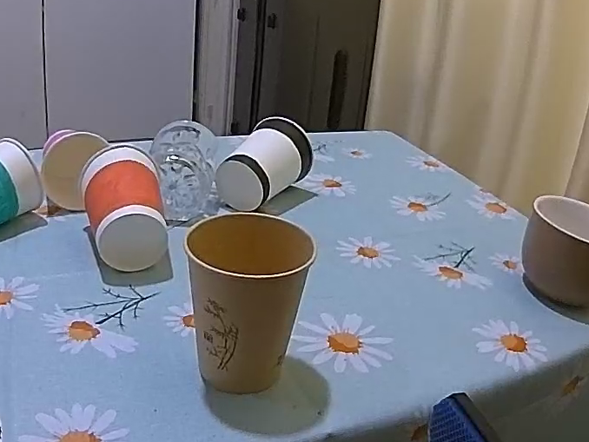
(1) which way would the beige mug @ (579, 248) have to go, left or right, to be in the middle of the frame horizontally?
Solution: Left.
(2) Imagine someone sliding the suitcase @ (303, 61) over to the beige mug. Right or left, in the image?
Solution: Right.
(3) width of the brown paper cup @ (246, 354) more than 28 mm?
Solution: Yes.
(4) For the suitcase @ (303, 61) to reach the beige mug, which depth direction relative to the camera is needed: farther or closer?
Solution: Closer.
(5) The suitcase @ (303, 61) is where the brown paper cup needs to go. Does it have to move closer to the camera or farther from the camera?
Solution: Farther.
(6) When the brown paper cup is moved to the beige mug, is the motion up or down in the image?
Solution: Up.
